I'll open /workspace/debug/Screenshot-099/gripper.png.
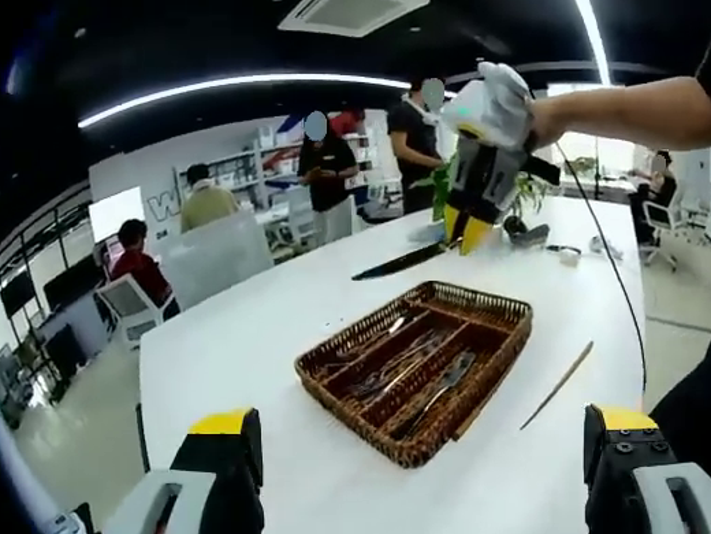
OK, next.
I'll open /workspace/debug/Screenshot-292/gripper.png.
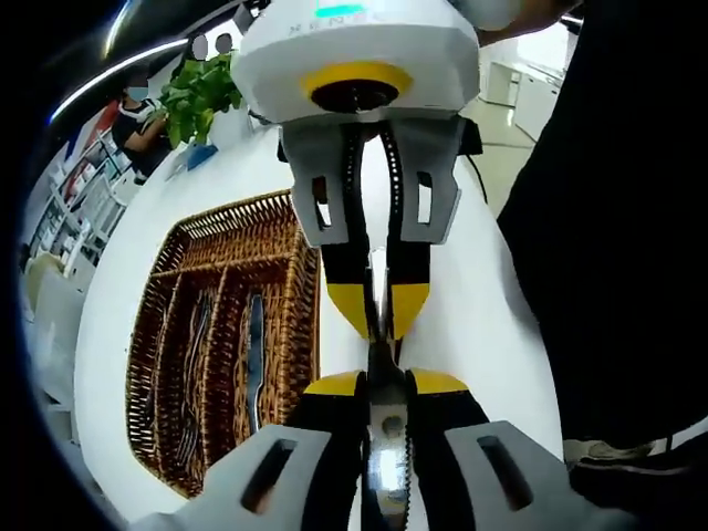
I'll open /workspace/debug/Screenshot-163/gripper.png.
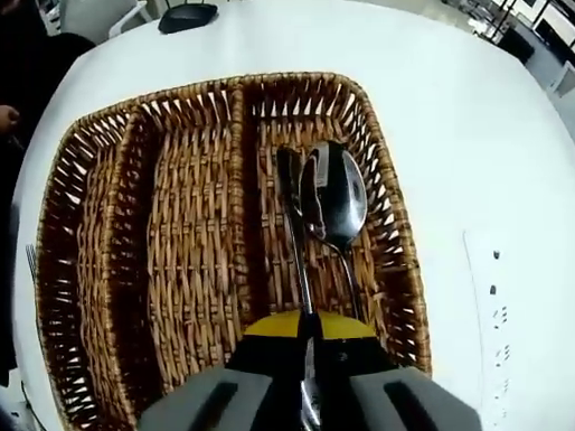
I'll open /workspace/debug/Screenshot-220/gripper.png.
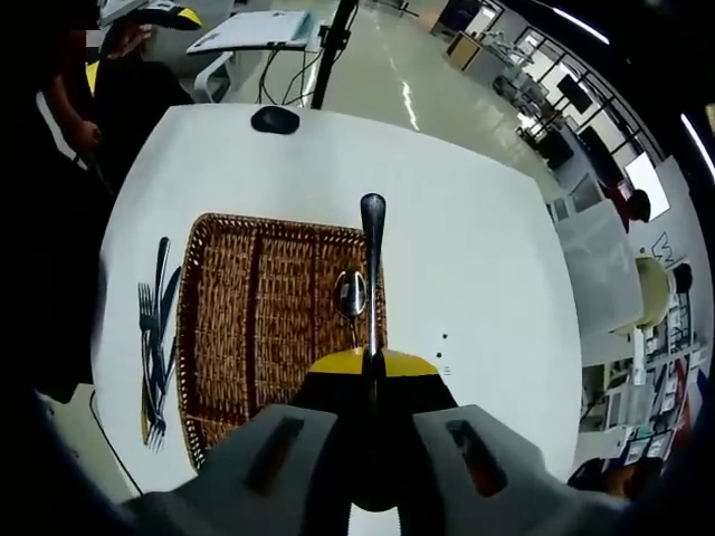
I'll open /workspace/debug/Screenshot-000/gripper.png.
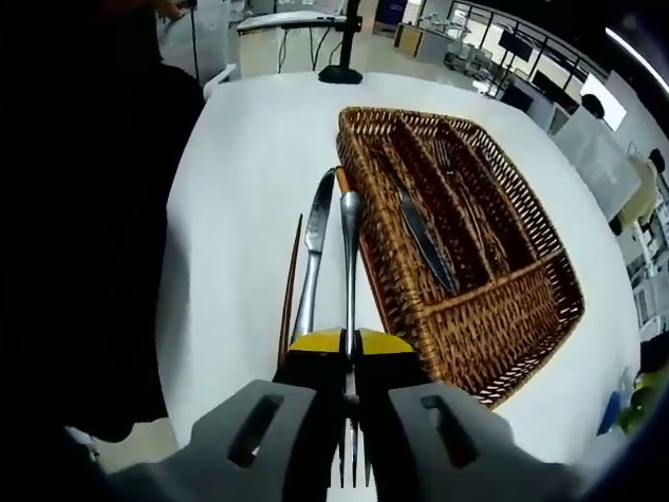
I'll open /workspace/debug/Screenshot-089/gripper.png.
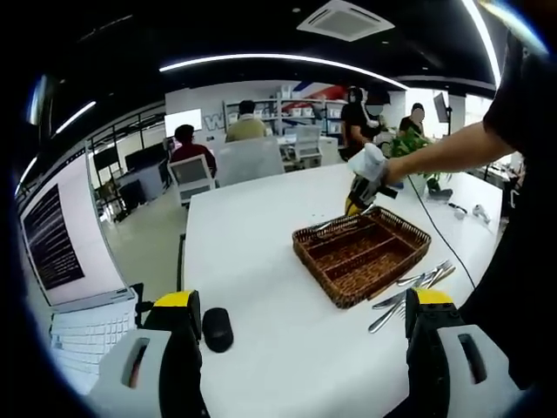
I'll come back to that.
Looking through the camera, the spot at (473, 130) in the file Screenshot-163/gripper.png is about 20.3 cm away.
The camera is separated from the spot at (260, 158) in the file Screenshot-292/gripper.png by 42.0 cm.
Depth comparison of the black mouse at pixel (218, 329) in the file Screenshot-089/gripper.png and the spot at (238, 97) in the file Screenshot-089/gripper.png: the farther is the spot at (238, 97) in the file Screenshot-089/gripper.png.
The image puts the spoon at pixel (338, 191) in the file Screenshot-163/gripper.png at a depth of 13.3 cm.
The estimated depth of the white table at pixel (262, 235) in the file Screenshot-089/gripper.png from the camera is 58.6 cm.
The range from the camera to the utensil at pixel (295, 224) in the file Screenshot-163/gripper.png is 14.4 cm.
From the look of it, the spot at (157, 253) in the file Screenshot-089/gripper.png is 176.4 cm from the camera.
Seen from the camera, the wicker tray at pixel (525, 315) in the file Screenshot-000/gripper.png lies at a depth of 18.5 cm.
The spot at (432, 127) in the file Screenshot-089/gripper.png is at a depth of 376.3 cm.
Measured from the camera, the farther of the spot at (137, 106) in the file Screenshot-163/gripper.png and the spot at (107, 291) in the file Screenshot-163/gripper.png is the spot at (137, 106) in the file Screenshot-163/gripper.png.
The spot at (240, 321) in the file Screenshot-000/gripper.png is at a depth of 17.7 cm.
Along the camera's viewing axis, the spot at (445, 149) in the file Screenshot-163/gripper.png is 18.9 cm out.
